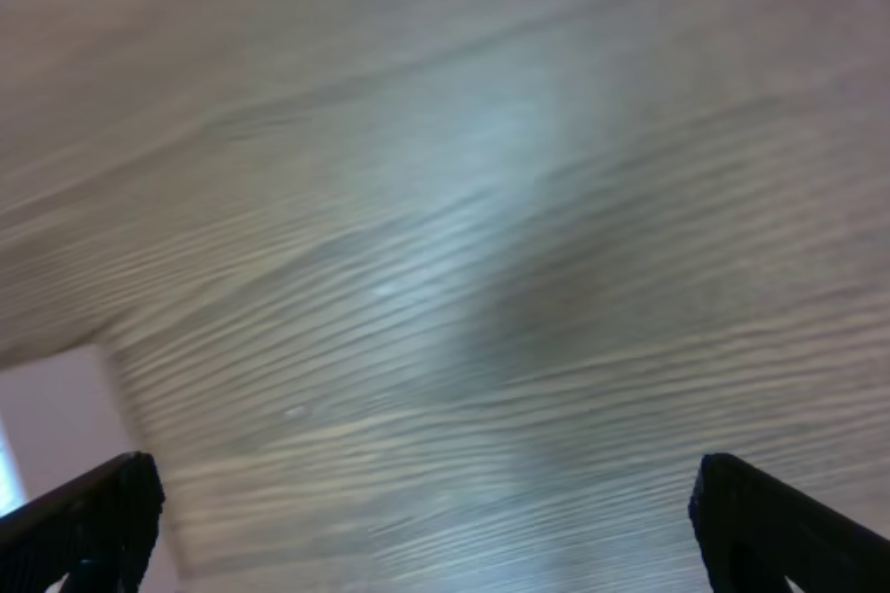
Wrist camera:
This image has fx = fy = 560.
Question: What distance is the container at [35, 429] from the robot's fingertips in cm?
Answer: 33.0 centimeters

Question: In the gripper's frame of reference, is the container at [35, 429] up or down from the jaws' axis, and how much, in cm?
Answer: down: 14.6 centimeters

